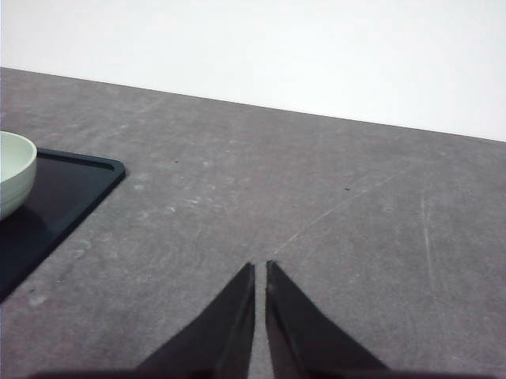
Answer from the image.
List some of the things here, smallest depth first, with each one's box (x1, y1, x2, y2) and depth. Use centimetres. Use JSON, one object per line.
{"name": "pale green bowl", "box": [0, 131, 37, 220], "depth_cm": 34.3}
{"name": "black tray", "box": [0, 148, 126, 302], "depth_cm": 38.8}

